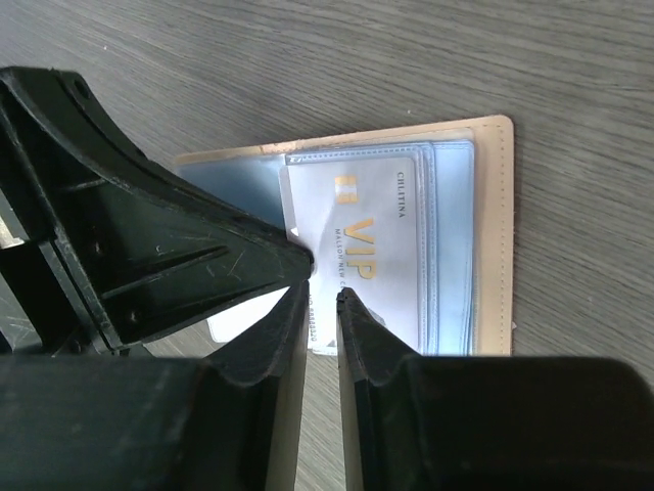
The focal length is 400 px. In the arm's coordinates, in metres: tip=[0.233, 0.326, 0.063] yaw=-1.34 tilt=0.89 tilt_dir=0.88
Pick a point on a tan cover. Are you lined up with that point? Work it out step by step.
Tan cover: at (492, 132)
Spot straight below the gripper: (355, 278)
Offset right in the picture: about 0.045 m
Offset up in the picture: about 0.059 m
Picture right, in the arm's axes = (cos(yaw), sin(yaw)) = (cos(-1.34), sin(-1.34)) = (0.229, -0.973)
Picture up, in the arm's axes = (-sin(yaw), cos(yaw)) = (0.973, 0.229)
Move = offset right * picture right + offset up * picture up = 0.045 * (0.229, -0.973) + 0.059 * (0.973, 0.229) = (0.068, -0.030) m
Goal = tip + move = (0.233, 0.326) + (0.068, -0.030) = (0.301, 0.296) m
Length of the move = sqrt(0.068^2 + (-0.030)^2) = 0.074 m
Lined up (within 0.02 m)? 0.074 >= 0.02, so no
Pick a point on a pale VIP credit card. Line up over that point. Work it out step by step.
Pale VIP credit card: at (353, 214)
Spot straight below the gripper: (355, 278)
Offset right in the picture: about -0.001 m
Offset up in the picture: about 0.027 m
Picture right, in the arm's axes = (cos(yaw), sin(yaw)) = (cos(-1.34), sin(-1.34)) = (0.229, -0.973)
Picture up, in the arm's axes = (-sin(yaw), cos(yaw)) = (0.973, 0.229)
Move = offset right * picture right + offset up * picture up = -0.001 * (0.229, -0.973) + 0.027 * (0.973, 0.229) = (0.026, 0.007) m
Goal = tip + move = (0.233, 0.326) + (0.026, 0.007) = (0.259, 0.333) m
Length of the move = sqrt(0.026^2 + 0.007^2) = 0.027 m
Already lined up (within 0.02 m)? 0.027 >= 0.02, so no
